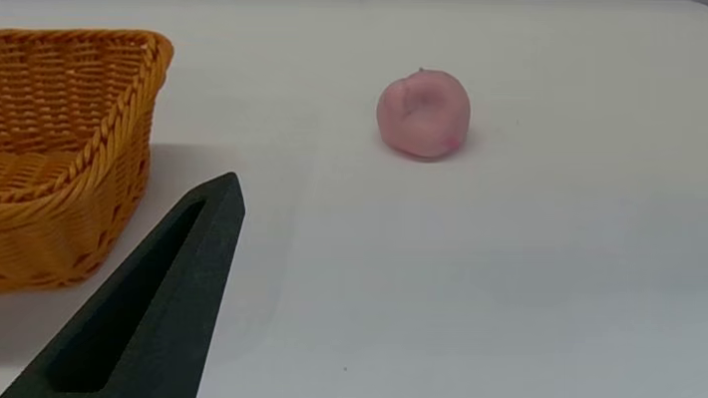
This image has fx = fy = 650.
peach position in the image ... (424, 114)
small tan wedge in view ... no
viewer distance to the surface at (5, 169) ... 47.7 cm
